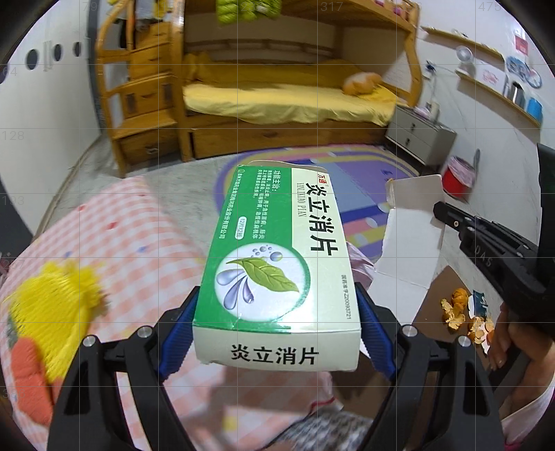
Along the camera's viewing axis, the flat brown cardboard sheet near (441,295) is 0.351 metres out.
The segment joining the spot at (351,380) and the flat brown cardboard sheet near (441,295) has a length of 0.281 metres.
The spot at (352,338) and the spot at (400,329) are 0.023 metres apart.
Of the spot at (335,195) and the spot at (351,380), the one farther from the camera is the spot at (335,195).
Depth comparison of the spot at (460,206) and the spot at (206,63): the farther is the spot at (206,63).
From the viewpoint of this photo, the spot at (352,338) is 0.084 metres away.
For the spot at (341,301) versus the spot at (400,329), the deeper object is the spot at (341,301).
